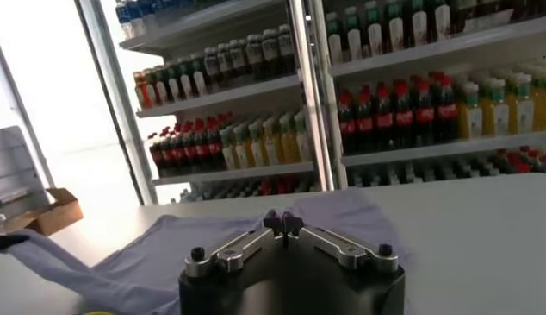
viewer distance to the point at (152,95): 1.43 metres
viewer distance to the point at (154,274): 0.49 metres
viewer distance to the point at (524,254): 0.36 metres
viewer distance to the point at (476,67): 1.24 metres
